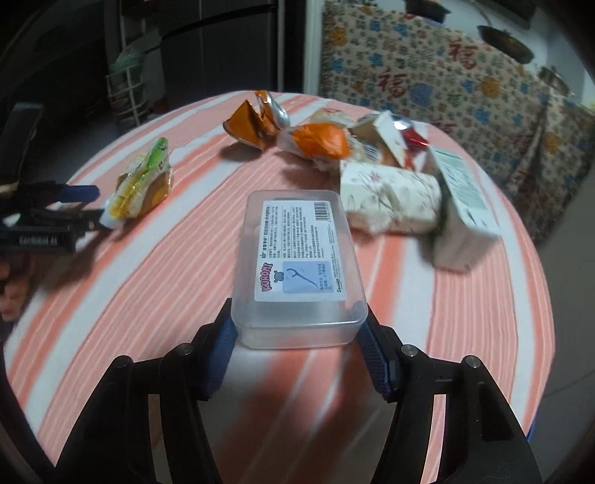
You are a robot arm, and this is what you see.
Determine whether the wrapper located at (143,186) is positioned at a distance of less than 34 centimetres from the camera. (yes/no)
=> yes
Can you tell how far the floral tissue pack located at (390,197) is from the camera?
=> around 13.0 centimetres
Under 18 centimetres from the camera, the white carton located at (461,208)? (yes/no)
=> yes
Which is at a greater distance from the camera, point (154,158) or point (124,339)?
=> point (154,158)
